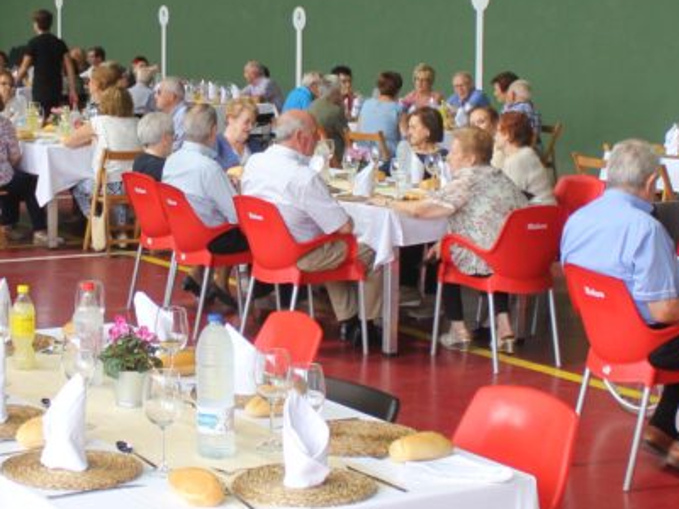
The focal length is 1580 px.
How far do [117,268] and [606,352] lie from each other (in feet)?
16.4

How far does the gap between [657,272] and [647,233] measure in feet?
0.49

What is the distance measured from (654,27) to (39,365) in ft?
33.4

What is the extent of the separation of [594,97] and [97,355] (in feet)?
35.3

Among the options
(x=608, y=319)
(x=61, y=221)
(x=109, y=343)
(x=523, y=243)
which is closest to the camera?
(x=109, y=343)

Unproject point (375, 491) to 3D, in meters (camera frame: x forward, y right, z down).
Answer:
(3.19, 0.07, 0.47)

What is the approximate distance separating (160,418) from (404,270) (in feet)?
19.1

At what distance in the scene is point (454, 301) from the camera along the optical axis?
26.3ft

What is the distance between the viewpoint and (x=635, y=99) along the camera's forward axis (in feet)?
45.5

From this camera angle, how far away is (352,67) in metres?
16.9

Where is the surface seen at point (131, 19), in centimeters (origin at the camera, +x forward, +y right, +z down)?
(2074, -275, -311)

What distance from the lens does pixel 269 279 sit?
7.65m

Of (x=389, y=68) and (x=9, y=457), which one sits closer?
(x=9, y=457)

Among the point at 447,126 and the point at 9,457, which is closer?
the point at 9,457

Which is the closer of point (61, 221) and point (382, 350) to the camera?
point (382, 350)

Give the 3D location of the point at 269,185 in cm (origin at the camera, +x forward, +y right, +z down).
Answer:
(763, -34, -33)

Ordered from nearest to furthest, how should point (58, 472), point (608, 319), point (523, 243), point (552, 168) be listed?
point (58, 472), point (608, 319), point (523, 243), point (552, 168)

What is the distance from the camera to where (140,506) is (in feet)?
10.0

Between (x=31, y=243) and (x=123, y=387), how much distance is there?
7566 millimetres

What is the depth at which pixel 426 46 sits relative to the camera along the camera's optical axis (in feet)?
52.0

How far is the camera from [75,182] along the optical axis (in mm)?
10919

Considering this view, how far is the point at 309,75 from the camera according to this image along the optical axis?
565 inches

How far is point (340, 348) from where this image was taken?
26.2 ft
